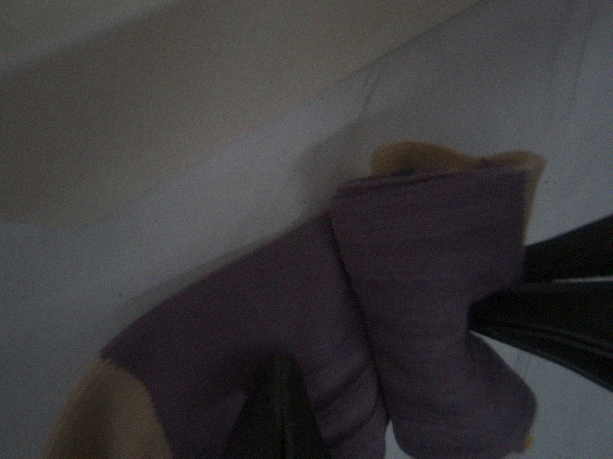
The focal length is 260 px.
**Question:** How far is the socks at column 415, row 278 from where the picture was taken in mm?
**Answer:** 79 mm

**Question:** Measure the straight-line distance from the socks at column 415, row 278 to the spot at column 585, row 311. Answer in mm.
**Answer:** 37 mm

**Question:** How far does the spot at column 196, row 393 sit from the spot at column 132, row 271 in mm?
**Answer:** 43 mm

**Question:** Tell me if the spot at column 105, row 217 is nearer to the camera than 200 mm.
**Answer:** yes

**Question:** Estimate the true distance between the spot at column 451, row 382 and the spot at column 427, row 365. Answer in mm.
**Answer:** 8 mm

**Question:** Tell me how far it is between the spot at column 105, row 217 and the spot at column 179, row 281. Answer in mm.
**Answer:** 31 mm

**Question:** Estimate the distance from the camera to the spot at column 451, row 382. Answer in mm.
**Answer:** 83 mm

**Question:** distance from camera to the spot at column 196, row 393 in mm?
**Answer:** 81 mm

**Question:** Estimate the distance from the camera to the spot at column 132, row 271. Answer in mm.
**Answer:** 82 mm

